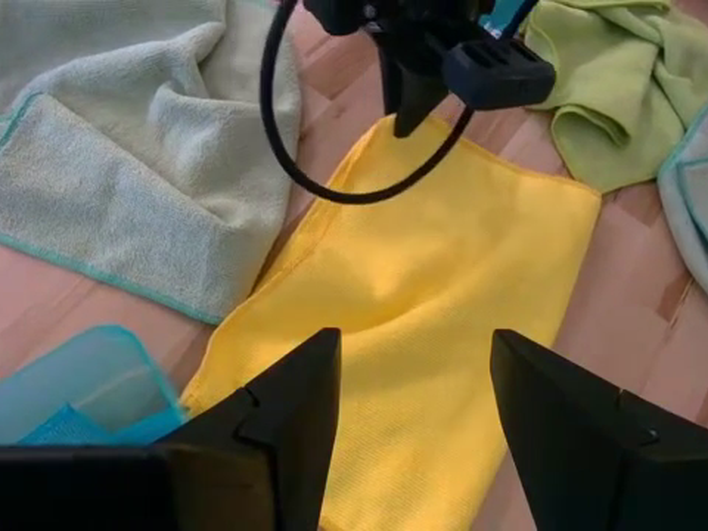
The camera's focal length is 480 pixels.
is the point at column 657, row 193 nearer to camera compared to the point at column 360, row 422
(Y/N) N
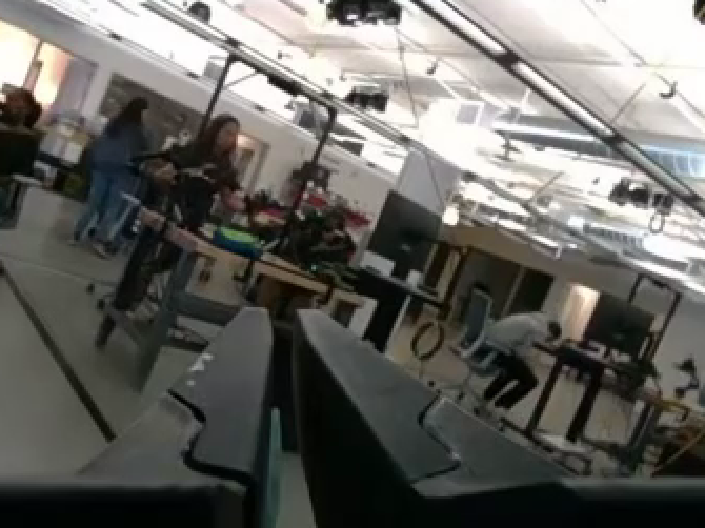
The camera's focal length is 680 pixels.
is the point at column 621, row 219 nearer to camera compared to the point at column 670, row 85
(Y/N) N
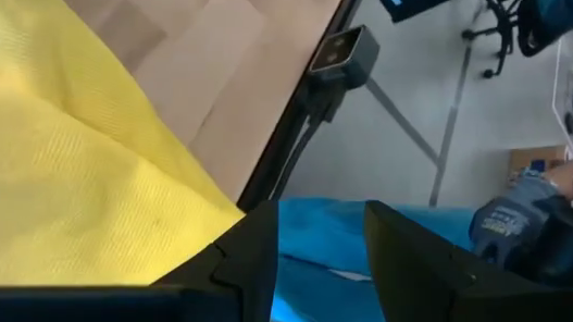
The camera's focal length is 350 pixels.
is the point at column 463, row 256 nearer to camera compared to the point at column 327, row 163
(Y/N) Y
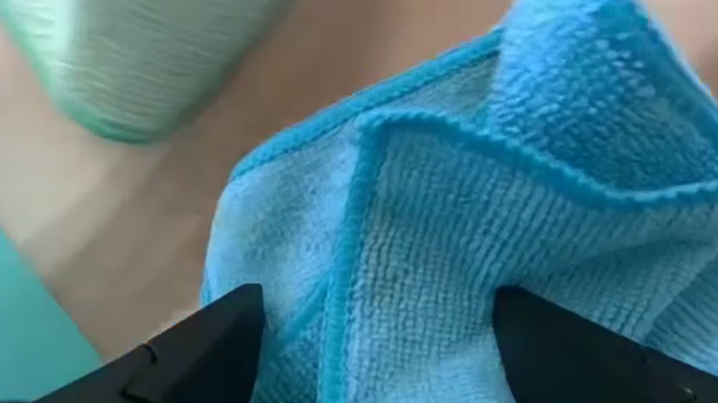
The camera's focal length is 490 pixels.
is the point at column 94, row 114 nearer to camera compared to the point at column 491, row 369
(Y/N) N
